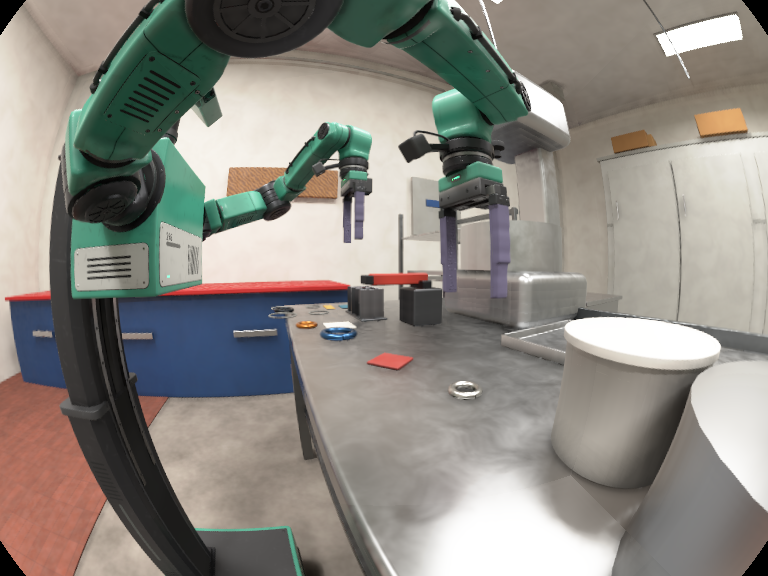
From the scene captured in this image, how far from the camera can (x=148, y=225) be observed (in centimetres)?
25.0

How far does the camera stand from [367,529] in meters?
0.15

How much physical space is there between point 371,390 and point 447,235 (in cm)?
25.6

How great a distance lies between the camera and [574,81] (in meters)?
2.83

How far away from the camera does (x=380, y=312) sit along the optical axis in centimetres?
100.0

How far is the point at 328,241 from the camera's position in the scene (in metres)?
3.18

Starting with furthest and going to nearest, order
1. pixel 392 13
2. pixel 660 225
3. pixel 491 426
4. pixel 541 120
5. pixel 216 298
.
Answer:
pixel 660 225 > pixel 216 298 > pixel 541 120 > pixel 491 426 > pixel 392 13

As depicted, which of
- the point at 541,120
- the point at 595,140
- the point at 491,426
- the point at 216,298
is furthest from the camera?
the point at 595,140

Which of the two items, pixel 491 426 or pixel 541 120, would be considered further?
pixel 541 120

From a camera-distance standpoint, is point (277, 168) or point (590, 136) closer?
point (277, 168)

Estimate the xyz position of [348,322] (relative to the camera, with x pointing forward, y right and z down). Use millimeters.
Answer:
(902, -117, 114)

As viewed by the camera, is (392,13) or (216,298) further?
(216,298)

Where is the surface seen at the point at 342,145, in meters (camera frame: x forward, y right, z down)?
(0.549, -0.091, -0.313)

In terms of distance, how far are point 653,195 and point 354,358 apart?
4941mm

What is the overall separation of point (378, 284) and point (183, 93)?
0.74 meters

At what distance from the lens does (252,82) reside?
259.1 cm

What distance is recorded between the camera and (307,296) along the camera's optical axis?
2211 millimetres

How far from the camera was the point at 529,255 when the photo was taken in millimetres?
780

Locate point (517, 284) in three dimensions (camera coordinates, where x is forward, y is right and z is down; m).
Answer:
(0.747, 0.390, -0.010)

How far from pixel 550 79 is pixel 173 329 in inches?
230.78

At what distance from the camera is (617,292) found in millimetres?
3439

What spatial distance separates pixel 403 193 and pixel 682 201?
4291mm

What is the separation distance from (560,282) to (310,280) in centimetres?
264.5
